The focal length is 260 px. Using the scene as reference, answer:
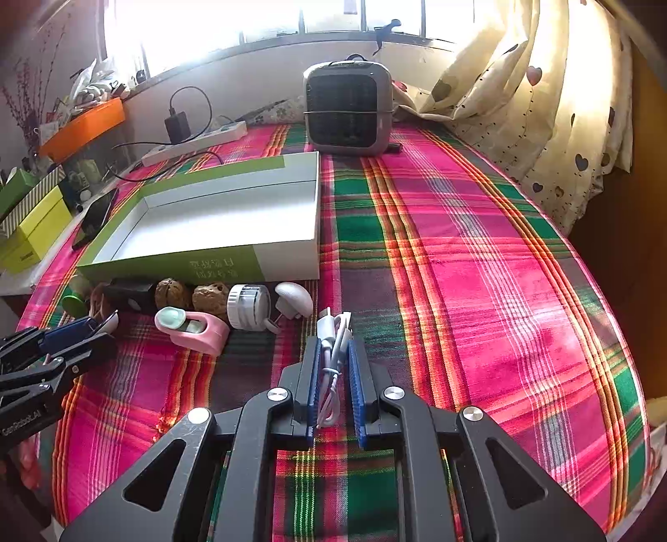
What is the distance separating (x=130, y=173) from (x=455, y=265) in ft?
2.268

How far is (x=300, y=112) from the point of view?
1.510 ft

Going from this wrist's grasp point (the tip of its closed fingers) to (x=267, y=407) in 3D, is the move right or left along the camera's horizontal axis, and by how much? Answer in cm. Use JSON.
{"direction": "left", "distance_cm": 2.0}

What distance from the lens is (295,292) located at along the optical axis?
14.1 cm

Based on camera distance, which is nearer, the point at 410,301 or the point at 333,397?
the point at 333,397

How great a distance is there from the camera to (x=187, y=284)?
172 mm

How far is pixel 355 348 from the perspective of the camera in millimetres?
104

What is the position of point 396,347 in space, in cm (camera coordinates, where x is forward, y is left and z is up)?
(13.9, -3.7, -3.8)

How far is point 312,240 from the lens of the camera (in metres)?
0.150

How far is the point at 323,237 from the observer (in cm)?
20.6

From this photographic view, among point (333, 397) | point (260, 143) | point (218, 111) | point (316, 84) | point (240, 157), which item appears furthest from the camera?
point (218, 111)

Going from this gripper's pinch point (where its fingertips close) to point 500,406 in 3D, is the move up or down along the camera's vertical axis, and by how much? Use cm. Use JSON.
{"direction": "down", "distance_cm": 3.4}

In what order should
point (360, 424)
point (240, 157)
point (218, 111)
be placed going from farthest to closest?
point (218, 111) > point (240, 157) > point (360, 424)

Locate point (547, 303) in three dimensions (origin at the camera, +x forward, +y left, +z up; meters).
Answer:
(0.146, -0.167, -0.018)

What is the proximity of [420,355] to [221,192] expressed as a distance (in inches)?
10.51

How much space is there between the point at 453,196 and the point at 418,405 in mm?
242

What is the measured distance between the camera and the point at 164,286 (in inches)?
5.60

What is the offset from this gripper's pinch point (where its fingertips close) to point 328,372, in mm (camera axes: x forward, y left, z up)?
(-21, 3, -4)

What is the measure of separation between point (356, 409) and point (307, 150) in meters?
0.358

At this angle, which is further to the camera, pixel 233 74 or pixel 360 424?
pixel 233 74

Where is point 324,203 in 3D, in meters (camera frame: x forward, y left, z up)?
(0.241, 0.007, 0.074)

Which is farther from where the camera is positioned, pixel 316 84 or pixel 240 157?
pixel 240 157

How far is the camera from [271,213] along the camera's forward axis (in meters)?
0.232

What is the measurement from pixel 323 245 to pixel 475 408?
0.528ft

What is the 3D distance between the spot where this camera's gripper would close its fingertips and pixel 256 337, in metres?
0.051

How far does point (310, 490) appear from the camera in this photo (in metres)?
0.090

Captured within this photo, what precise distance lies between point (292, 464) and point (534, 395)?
0.141m
